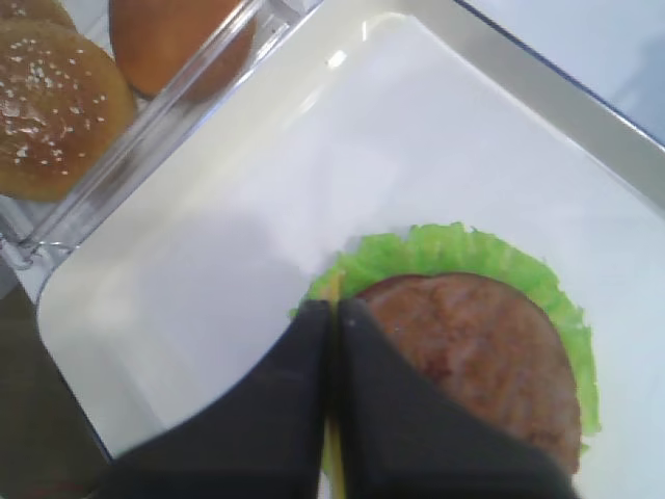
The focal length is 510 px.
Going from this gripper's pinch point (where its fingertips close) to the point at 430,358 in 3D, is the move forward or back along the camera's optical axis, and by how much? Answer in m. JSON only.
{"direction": "forward", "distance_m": 0.062}

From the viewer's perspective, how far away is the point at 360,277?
0.217 meters

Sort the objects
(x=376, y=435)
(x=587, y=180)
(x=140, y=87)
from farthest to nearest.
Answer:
(x=140, y=87), (x=587, y=180), (x=376, y=435)

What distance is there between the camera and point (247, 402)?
73 millimetres

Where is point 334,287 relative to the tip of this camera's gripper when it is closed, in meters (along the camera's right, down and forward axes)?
(0.000, -0.002, 0.096)

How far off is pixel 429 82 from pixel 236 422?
221mm

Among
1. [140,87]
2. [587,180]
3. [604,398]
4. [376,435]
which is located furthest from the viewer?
[140,87]

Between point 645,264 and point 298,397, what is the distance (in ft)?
0.627

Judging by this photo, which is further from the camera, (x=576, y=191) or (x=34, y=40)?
(x=34, y=40)

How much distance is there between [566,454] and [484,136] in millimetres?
139

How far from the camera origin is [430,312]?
188 millimetres

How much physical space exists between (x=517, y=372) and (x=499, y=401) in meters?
0.012

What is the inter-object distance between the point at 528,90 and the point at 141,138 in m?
0.183

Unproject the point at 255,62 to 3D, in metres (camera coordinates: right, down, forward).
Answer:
(-0.040, -0.085, 0.254)

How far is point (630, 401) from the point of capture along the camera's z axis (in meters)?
0.202

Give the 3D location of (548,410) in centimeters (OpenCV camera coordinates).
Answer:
(7.1, 5.9, 17.0)

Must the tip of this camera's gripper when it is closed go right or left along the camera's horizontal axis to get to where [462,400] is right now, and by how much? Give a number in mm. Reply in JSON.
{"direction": "right", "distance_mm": 45}

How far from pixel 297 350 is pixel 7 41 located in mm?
239

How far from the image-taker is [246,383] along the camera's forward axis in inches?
3.15

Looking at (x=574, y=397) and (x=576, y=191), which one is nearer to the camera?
(x=574, y=397)

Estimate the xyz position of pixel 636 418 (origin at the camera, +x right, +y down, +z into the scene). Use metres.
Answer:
(0.118, 0.072, 0.200)

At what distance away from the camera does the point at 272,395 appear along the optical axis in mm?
75

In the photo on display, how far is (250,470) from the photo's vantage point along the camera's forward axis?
52 mm

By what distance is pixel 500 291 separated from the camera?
0.184 metres

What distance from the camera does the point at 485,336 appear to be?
0.181 meters

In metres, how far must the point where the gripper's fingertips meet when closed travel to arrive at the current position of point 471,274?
0.086
